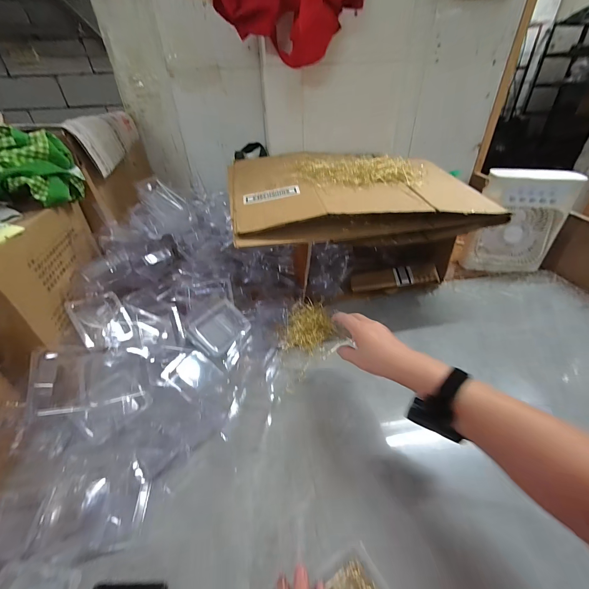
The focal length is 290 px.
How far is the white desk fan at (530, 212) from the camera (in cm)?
77.1
